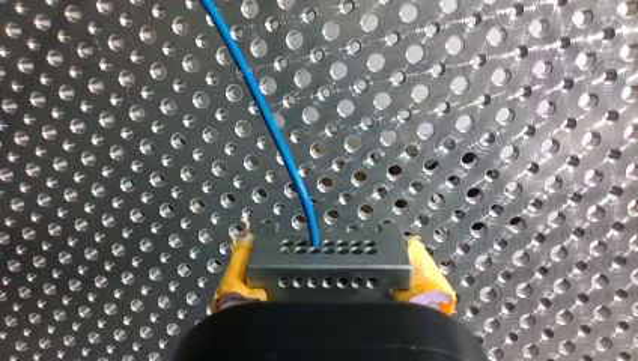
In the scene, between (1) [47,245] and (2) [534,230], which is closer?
(2) [534,230]

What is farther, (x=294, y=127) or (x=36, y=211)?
(x=36, y=211)

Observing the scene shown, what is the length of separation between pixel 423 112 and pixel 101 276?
0.751 ft

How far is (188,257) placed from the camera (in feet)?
0.937

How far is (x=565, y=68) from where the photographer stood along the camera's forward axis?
0.743ft

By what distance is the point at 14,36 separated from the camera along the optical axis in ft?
0.861

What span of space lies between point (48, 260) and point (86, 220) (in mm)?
44

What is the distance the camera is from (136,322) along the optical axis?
30.5 centimetres

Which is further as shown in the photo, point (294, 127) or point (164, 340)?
point (164, 340)

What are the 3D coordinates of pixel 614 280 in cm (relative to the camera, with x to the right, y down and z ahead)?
(16.3, 4.8, 25.2)

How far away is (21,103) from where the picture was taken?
10.75 inches

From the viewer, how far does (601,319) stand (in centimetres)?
25.9

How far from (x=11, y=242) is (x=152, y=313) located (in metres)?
0.105

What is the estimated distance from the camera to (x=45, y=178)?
28.5cm

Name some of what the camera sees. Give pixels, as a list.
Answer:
- blue cable (279,142)

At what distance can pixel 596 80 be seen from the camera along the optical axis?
0.226m

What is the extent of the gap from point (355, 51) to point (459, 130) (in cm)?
6.9

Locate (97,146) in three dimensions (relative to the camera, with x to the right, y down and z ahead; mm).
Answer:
(-135, -28, 274)
